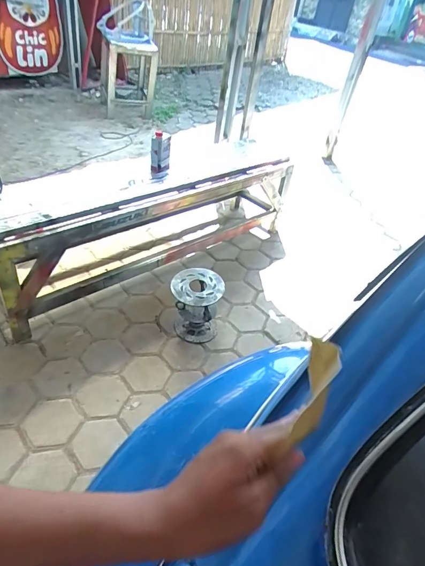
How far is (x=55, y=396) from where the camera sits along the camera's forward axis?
5.010ft

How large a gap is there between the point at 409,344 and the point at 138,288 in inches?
68.00

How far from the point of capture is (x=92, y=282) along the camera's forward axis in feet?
6.001

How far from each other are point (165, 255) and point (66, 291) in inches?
21.48

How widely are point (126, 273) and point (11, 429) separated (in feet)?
2.752

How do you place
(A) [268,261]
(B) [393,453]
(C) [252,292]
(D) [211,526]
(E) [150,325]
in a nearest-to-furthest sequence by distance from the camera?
1. (D) [211,526]
2. (B) [393,453]
3. (E) [150,325]
4. (C) [252,292]
5. (A) [268,261]

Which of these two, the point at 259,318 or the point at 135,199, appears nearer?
the point at 135,199

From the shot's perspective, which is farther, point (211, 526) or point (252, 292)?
point (252, 292)

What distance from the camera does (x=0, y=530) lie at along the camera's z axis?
0.892 ft

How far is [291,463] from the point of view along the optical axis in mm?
306

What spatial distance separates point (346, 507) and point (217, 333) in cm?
154.2

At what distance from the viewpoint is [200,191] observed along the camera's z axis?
2020mm

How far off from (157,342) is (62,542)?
155.4cm

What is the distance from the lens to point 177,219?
269.8cm

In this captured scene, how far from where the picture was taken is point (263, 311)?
6.669 feet

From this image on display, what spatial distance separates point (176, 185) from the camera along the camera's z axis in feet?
6.630

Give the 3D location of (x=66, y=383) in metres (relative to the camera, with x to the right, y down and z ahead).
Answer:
(-0.595, 0.409, 1.579)

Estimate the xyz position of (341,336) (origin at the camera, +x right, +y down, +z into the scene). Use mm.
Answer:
(172, 71, 514)

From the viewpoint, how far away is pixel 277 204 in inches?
102.36

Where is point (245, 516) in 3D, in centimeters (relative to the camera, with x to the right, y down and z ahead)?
(2.3, 16.6, 27.5)

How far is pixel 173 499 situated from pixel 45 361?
1.546 m

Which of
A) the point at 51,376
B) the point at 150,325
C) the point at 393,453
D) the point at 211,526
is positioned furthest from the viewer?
the point at 150,325

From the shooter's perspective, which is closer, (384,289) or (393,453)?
(393,453)
